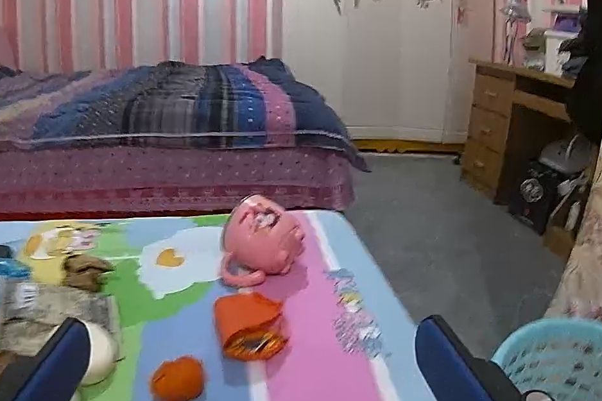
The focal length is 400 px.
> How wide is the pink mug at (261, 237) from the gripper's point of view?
8.6 cm.
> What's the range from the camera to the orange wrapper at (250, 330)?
32.6 cm.
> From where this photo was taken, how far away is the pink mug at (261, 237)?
41.6 cm.
